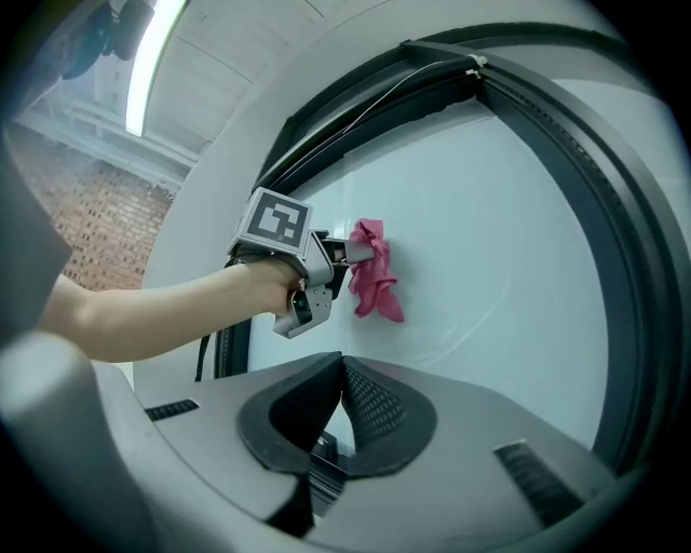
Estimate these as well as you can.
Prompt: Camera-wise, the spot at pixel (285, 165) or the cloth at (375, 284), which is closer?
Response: The cloth at (375, 284).

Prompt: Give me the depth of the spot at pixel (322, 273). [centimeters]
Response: ~17.3 centimeters.

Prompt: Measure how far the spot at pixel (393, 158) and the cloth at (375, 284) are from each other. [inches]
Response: ~12.1 inches.

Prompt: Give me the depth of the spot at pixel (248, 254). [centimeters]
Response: ~16.4 centimeters.

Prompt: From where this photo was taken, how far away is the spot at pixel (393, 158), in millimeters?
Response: ~327 millimeters.

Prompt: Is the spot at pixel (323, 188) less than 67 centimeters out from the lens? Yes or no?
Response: Yes.

